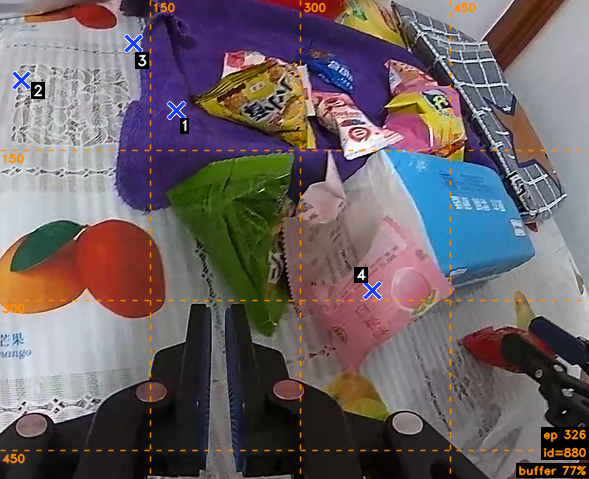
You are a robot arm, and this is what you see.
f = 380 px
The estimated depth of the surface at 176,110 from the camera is 18.6 centimeters.
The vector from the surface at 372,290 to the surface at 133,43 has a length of 25.4 centimeters.
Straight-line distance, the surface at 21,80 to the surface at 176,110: 11.9 centimeters.
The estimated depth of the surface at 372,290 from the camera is 18.6 centimeters.
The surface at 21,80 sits 18.6 centimeters from the camera.
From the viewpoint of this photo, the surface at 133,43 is 25.6 centimeters away.
